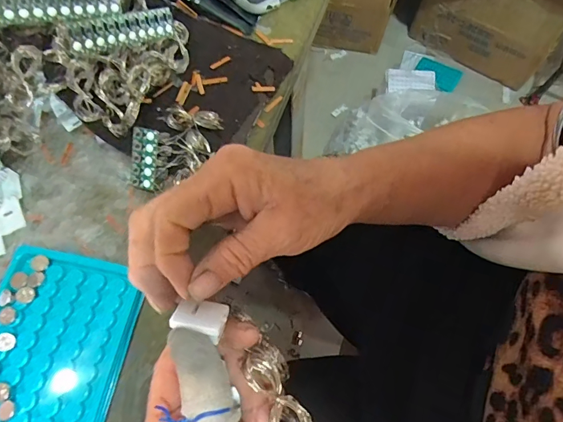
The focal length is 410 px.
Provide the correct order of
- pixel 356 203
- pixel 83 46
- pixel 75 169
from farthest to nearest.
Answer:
pixel 75 169, pixel 83 46, pixel 356 203

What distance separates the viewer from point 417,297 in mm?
510

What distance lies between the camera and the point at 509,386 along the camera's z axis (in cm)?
26.3

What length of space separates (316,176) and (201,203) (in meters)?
0.063

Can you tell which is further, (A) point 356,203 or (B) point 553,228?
(B) point 553,228

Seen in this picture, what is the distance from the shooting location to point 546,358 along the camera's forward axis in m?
0.242

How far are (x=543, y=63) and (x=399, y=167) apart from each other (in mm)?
1207

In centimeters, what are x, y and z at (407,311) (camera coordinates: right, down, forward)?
(15.8, 12.6, 50.8)

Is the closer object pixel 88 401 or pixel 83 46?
pixel 88 401

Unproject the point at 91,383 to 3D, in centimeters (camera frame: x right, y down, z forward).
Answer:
(-12.4, 11.3, 26.6)

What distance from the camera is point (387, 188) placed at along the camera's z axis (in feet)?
0.816

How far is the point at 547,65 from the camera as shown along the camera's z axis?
1172mm

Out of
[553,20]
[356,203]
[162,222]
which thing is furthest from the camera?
[553,20]

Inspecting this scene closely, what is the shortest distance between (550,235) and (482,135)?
0.270ft

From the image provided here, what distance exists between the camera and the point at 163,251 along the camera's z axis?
0.205 metres

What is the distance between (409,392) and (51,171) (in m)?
0.442

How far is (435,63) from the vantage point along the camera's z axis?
1281 millimetres

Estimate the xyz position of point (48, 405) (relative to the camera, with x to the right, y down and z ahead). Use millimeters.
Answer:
(-149, 124, 260)

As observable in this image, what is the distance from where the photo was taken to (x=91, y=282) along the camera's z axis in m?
0.290

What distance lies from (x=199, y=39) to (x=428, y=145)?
0.239m

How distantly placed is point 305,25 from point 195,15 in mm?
110

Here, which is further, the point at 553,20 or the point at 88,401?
the point at 553,20

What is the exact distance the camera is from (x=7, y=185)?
335 millimetres
